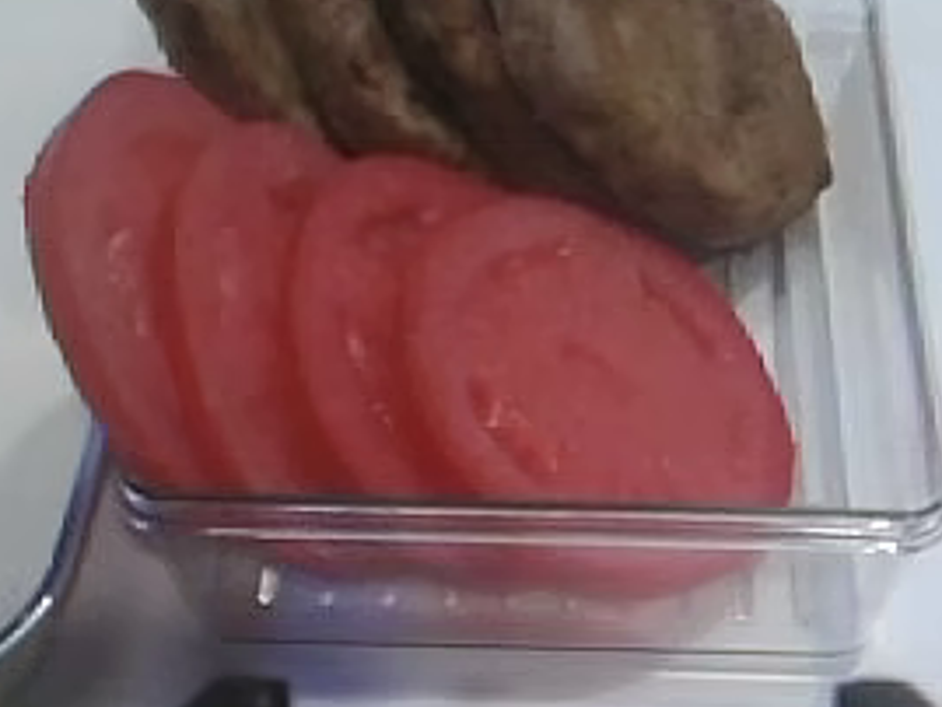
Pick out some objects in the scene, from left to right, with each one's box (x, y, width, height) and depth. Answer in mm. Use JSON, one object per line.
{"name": "red tomato slice", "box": [25, 70, 206, 420], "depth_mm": 265}
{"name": "red tomato slice", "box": [165, 122, 175, 372], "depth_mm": 283}
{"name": "red tomato slice", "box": [291, 154, 206, 346], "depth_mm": 297}
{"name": "red tomato slice", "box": [403, 200, 392, 395], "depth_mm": 302}

